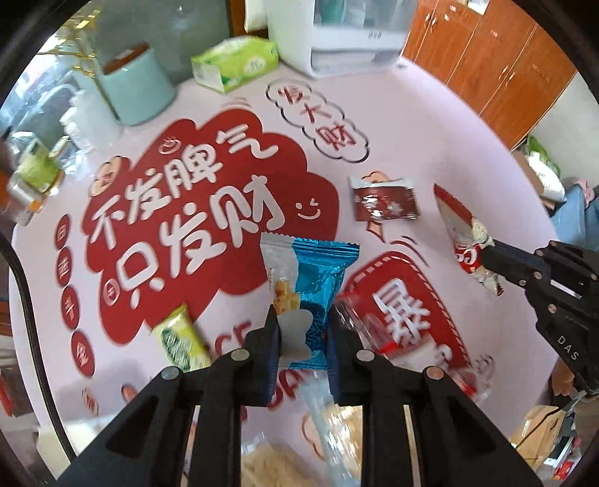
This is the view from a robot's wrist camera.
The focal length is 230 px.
**What is the depth value of the blue snack packet at <310, 287>? A rough figure will do. Say it as you would aloud.**
Twelve centimetres

**How much distance separates the camera from the surface at <325, 136>? A rough figure will do. Say it as you would aloud.**
Twenty-seven centimetres

**Tell me: the surface at <161, 185> or the surface at <259, 350>, which is nearer the camera?**
The surface at <259, 350>

